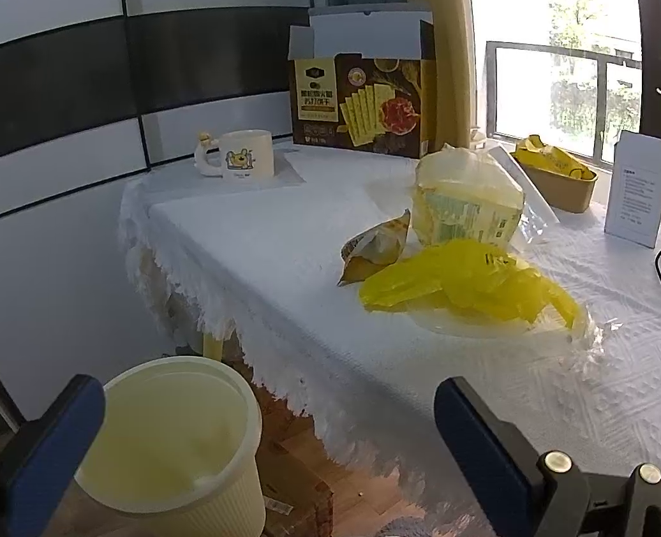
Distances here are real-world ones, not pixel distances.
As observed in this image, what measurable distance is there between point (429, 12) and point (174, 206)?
2.245 feet

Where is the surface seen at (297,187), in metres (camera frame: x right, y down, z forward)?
(-0.053, -0.134, 0.636)

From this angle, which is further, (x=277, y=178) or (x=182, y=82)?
(x=182, y=82)

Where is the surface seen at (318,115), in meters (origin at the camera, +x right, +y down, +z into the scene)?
(-0.021, -0.359, 0.875)

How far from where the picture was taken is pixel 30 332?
2.433ft

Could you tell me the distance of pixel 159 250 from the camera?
1.980 ft

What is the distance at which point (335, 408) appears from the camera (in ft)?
1.023

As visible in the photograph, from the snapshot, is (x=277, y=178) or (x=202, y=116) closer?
(x=277, y=178)

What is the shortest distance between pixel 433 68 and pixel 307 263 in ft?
2.024

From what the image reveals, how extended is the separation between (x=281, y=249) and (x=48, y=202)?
0.617m

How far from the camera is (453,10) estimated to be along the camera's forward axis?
2.219 ft

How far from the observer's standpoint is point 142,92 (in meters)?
0.756

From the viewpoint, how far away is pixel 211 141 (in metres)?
0.664

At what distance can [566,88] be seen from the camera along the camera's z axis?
186.8 centimetres

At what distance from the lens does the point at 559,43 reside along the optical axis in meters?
1.768

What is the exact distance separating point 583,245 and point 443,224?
0.254m

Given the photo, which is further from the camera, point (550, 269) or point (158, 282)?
point (158, 282)

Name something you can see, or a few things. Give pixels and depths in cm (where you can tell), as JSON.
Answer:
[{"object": "crumpled yellow plastic bag", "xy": [473, 281], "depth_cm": 28.8}, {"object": "small brown-and-yellow snack wrapper", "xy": [375, 248], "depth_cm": 34.6}, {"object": "pale yellow clear food bag", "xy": [466, 204]}, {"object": "white card", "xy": [638, 185]}, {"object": "cream waste bin", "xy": [175, 458], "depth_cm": 47.9}, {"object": "brown tray", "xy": [559, 183], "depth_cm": 54.4}]
